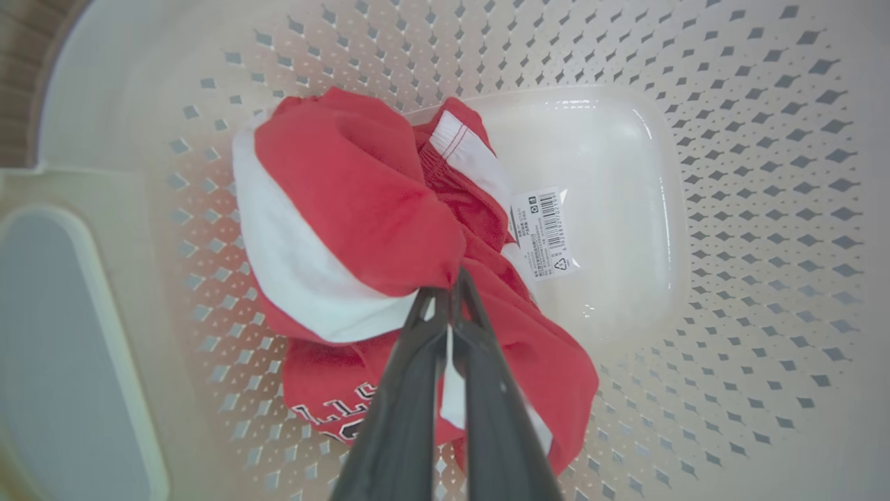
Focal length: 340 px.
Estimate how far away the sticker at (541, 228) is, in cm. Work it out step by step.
Real span: about 6.4 cm
Endpoints: (535, 191), (550, 277)
Apparent span = sqrt((550 - 535)^2 + (277 - 191)^2) = 87 px
Distance from the camera = focal length * real span / apparent span = 340 * 6.4 / 87 = 25.0 cm
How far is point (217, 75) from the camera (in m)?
0.127
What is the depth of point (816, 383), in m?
0.143
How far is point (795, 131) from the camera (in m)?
0.157
